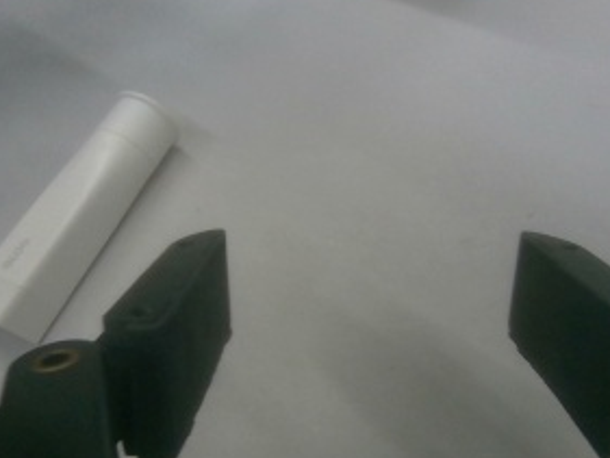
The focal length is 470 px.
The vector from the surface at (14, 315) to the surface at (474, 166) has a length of 15cm.
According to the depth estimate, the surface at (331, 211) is 16cm from the camera.
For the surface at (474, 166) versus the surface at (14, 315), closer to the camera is the surface at (14, 315).
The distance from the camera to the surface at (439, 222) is 15cm.
